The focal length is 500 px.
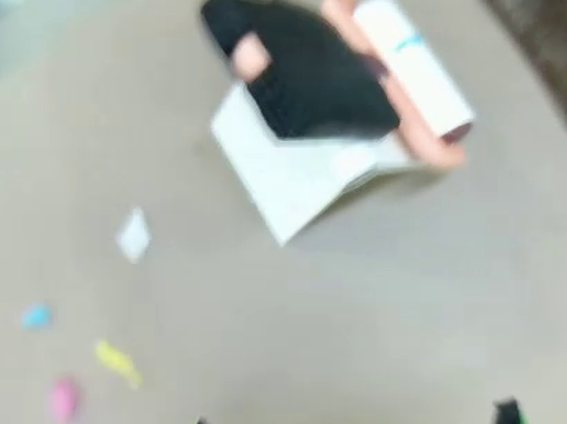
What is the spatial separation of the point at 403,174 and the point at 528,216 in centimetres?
9.7

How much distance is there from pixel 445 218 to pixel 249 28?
20.1cm

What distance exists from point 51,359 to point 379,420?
245 mm

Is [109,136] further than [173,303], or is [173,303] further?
[109,136]

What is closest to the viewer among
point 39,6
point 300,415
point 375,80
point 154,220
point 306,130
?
point 306,130

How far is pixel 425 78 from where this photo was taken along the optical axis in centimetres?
29.6

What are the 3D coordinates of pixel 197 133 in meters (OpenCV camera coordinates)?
(-0.063, -0.058, 0.363)

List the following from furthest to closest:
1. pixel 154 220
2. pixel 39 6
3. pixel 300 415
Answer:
pixel 39 6 → pixel 154 220 → pixel 300 415

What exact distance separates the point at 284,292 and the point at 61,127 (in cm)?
22.1

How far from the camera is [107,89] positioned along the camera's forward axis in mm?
377

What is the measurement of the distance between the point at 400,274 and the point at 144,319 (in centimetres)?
18.1

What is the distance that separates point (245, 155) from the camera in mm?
337

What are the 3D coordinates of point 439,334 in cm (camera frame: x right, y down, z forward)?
(10.6, 8.2, 32.1)

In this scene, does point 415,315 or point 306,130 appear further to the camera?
point 415,315

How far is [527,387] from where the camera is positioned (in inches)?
12.14

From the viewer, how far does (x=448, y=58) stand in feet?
1.179

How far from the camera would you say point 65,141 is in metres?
0.372

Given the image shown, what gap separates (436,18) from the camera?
36.7cm

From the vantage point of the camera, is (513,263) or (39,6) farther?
(39,6)

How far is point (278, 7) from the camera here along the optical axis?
23.0cm

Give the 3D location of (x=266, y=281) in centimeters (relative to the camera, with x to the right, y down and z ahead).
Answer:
(-1.2, 4.7, 33.8)

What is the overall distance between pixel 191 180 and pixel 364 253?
0.133m

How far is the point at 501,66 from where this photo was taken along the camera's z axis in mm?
355
